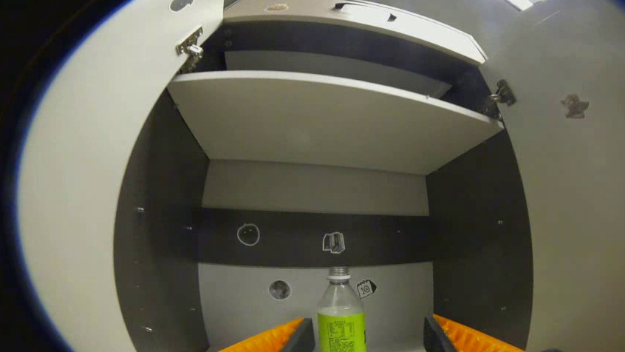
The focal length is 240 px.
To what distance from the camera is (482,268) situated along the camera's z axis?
0.935ft

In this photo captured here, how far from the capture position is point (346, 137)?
38.8 cm

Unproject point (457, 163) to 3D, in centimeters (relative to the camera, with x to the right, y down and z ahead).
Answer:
(28.2, -3.6, 40.4)

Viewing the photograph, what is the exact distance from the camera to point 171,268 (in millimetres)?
282

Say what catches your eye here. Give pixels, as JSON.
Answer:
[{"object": "clear bottle", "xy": [341, 338]}]

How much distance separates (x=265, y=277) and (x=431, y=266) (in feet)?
1.16

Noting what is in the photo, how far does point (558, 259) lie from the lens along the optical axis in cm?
14.6

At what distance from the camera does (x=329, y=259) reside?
16.60 inches

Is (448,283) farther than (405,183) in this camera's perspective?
No

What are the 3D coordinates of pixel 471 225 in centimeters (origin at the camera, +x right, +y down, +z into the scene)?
(27.7, 9.2, 33.8)

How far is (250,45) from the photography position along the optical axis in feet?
1.25

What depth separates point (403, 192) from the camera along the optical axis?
493mm

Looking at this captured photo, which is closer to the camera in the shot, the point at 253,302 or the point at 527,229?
the point at 527,229

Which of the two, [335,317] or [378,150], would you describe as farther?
[378,150]

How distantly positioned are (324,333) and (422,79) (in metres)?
0.54

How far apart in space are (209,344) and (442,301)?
19.95 inches

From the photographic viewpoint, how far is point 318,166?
0.49 metres

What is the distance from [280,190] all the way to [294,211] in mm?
56
